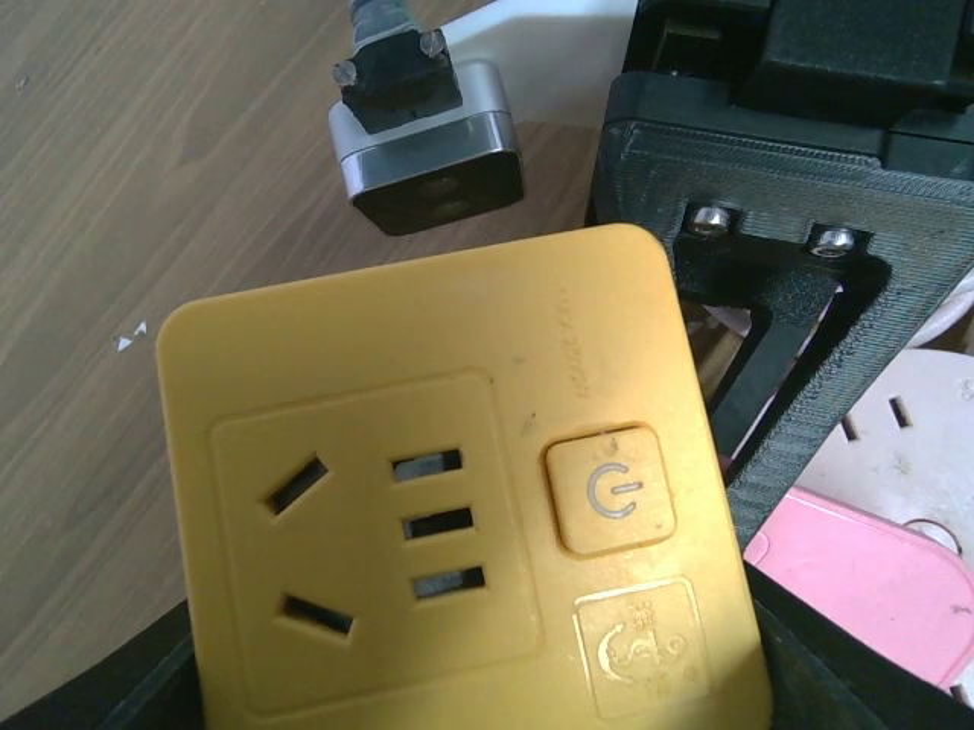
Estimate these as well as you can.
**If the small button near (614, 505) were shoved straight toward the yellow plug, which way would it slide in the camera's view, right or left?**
left

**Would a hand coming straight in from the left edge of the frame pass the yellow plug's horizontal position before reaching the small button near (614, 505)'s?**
yes

